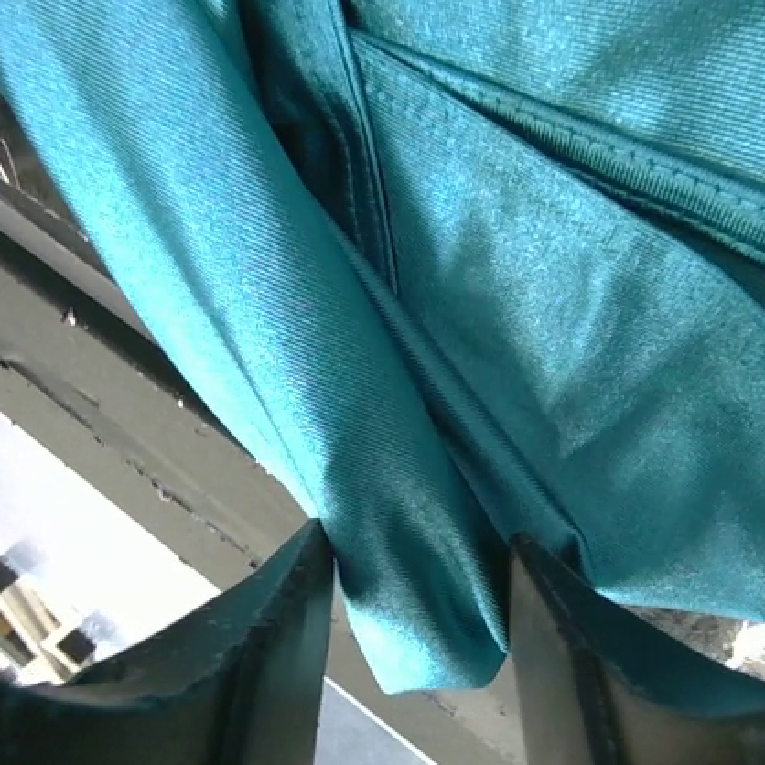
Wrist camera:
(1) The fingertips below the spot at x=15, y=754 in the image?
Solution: No
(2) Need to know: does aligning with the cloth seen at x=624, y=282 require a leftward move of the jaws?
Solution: No
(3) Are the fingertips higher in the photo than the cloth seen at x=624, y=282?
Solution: No
